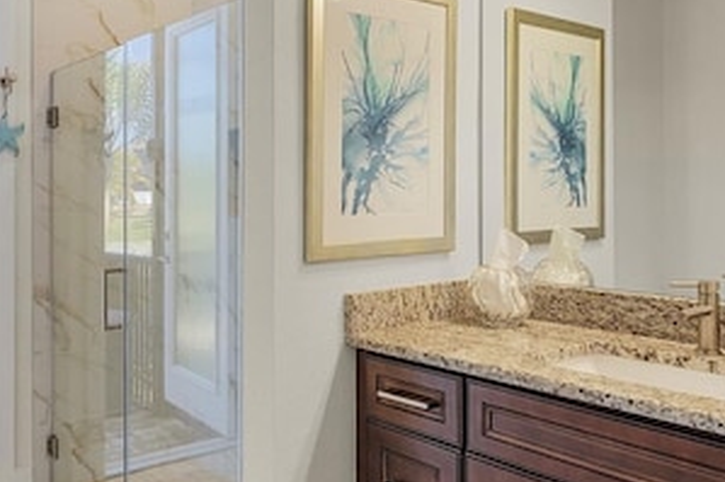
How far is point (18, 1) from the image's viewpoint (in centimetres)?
273

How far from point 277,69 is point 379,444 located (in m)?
1.02

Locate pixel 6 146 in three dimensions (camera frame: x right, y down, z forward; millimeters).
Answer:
(-1464, -386, 2727)

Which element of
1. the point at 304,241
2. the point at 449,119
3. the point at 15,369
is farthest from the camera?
the point at 15,369

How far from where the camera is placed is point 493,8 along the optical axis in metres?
2.34

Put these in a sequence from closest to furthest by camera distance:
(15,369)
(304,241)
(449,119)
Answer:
(304,241), (449,119), (15,369)

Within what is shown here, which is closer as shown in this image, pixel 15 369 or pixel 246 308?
pixel 246 308

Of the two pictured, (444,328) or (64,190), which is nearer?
(444,328)

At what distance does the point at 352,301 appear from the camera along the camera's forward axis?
2.01 metres

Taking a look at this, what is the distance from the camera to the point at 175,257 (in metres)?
2.58

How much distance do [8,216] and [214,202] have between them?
1.05m

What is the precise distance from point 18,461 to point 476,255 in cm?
207

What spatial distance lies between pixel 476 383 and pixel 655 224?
78 centimetres

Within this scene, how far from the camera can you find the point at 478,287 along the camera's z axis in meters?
2.18

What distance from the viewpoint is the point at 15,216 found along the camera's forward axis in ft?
9.21

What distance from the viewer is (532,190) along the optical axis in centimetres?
240

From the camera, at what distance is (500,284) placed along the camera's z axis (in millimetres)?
2155

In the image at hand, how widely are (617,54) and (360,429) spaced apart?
1.31 m

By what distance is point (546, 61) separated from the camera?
92.7 inches

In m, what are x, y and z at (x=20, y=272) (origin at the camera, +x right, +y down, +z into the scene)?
(-1.44, 0.14, 2.83)

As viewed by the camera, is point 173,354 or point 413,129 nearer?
point 413,129

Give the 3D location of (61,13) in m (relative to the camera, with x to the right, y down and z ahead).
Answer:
(-1.30, -0.99, 2.88)

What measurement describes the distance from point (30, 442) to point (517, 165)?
2259 millimetres
